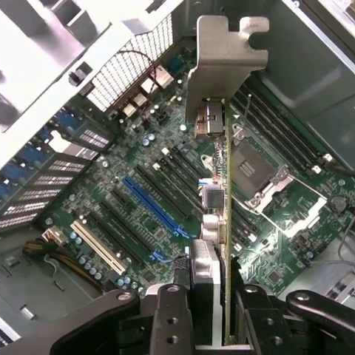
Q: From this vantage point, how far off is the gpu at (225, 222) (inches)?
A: I'd say 5.2 in.
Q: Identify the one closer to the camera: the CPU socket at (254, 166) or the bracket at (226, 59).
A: The bracket is in front.
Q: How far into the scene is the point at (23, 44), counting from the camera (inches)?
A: Around 15.2 in.
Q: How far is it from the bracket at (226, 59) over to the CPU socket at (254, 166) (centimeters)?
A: Around 27.6 cm.
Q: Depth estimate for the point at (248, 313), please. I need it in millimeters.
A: Estimated at 88 mm.
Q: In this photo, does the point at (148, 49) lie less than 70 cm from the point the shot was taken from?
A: yes
